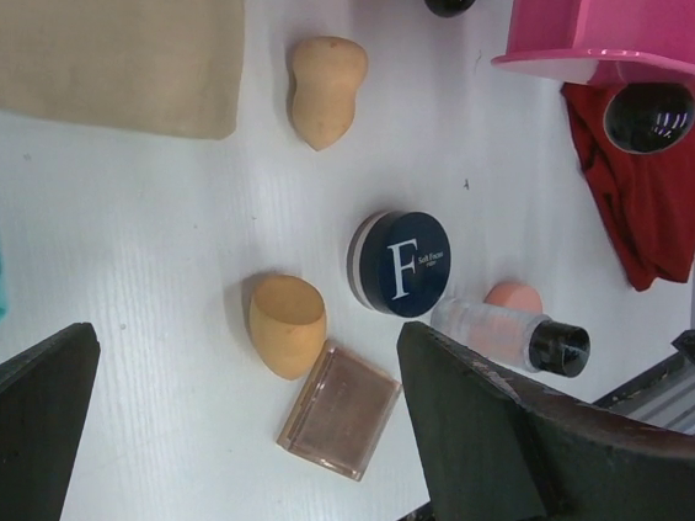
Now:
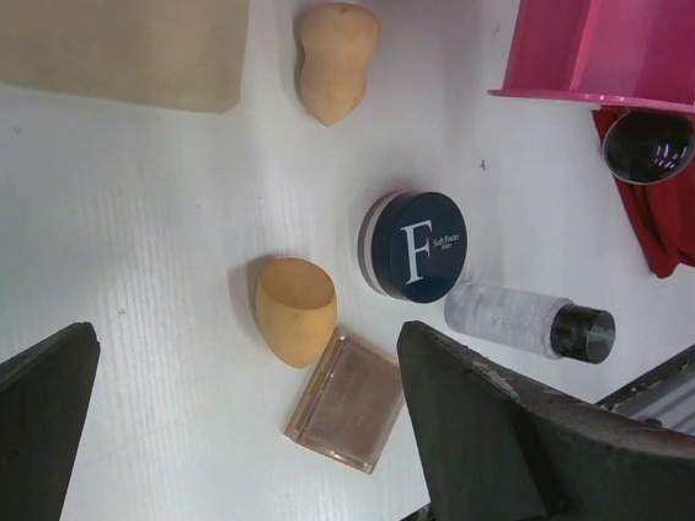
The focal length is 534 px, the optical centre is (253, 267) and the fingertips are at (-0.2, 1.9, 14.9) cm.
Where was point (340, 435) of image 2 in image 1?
[330, 444]
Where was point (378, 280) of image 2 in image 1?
[366, 296]
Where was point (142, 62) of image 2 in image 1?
[143, 93]
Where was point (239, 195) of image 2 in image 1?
[234, 216]
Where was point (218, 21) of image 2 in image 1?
[215, 56]
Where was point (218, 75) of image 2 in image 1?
[215, 104]
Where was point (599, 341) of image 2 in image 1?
[575, 356]
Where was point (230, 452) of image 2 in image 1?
[225, 460]
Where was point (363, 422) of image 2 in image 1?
[352, 431]
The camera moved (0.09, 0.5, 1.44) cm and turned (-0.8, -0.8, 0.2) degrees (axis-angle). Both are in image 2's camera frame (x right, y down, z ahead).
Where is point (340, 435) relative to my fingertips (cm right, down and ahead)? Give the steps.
Match in image 1: (330, 444)
Lens distortion: small
Without the rotation = (330, 444) rotated by (0.8, 0.8, -0.2) degrees = (338, 436)
Shift in x = 338 - 340 = -2 px, too small to triangulate
Depth ≈ 30.3 cm
Right of the camera = (x - centre x) * depth / focal length = (340 - 253) * 30.3 / 534 = 4.9 cm
Down from the camera = (y - centre y) * depth / focal length = (435 - 267) * 30.3 / 534 = 9.5 cm
From the fingertips = (right, down, depth) - fingertips = (4.9, 9.5, 30.3) - (-0.2, 1.9, 14.9) = (5.1, 7.6, 15.4) cm
Between the fingers? no
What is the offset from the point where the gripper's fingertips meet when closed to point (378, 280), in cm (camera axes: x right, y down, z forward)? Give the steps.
Match in image 1: (366, 296)
Lens distortion: small
Without the rotation = (366, 296) rotated by (0.8, 0.8, -0.2) degrees = (374, 288)
Shift in y = 288 - 280 = 8 px, too small to triangulate
Depth ≈ 30.1 cm
Right of the camera = (x - centre x) * depth / focal length = (378 - 253) * 30.1 / 534 = 7.0 cm
Down from the camera = (y - centre y) * depth / focal length = (280 - 267) * 30.1 / 534 = 0.7 cm
From the fingertips = (right, down, depth) - fingertips = (7.0, 0.7, 30.1) - (-0.2, 1.9, 14.9) = (7.2, -1.2, 15.2) cm
Between the fingers? no
